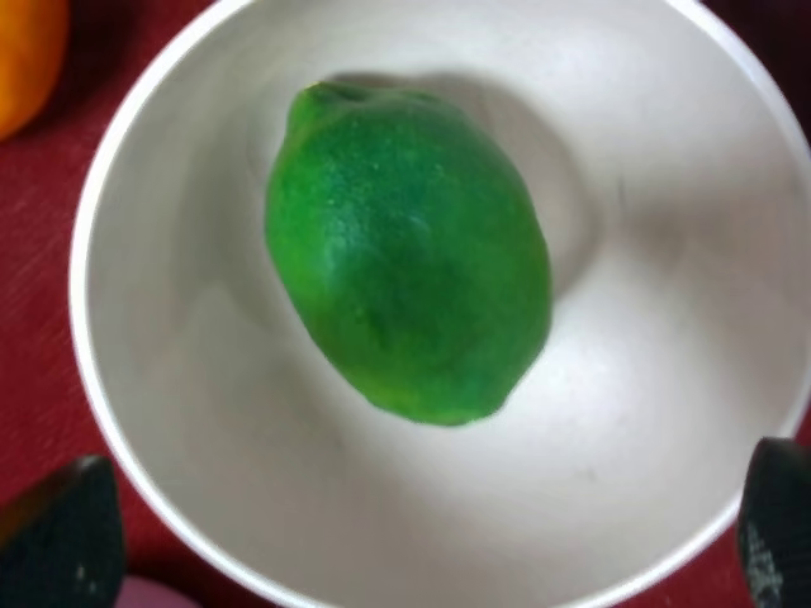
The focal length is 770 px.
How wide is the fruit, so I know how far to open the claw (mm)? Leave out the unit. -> 61
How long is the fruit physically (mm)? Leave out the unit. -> 92
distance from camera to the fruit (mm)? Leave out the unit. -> 162
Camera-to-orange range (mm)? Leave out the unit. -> 177
